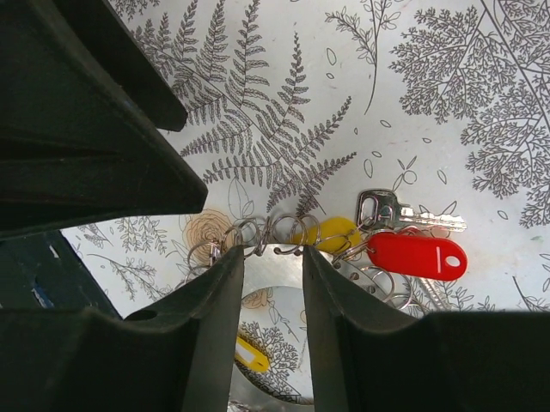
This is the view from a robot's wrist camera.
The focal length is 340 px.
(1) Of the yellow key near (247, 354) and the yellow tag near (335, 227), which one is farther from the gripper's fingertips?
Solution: the yellow key
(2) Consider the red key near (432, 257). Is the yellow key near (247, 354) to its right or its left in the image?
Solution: left
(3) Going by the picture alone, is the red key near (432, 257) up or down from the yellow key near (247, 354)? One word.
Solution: up
